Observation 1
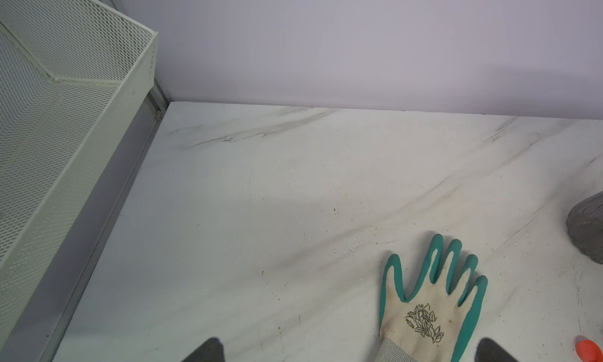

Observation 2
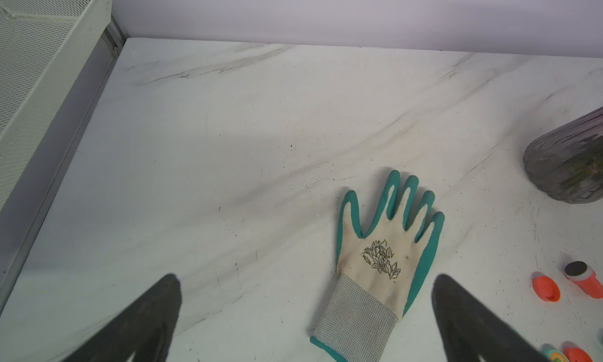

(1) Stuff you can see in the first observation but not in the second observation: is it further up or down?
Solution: Up
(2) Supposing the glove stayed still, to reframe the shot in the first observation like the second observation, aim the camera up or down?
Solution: Down
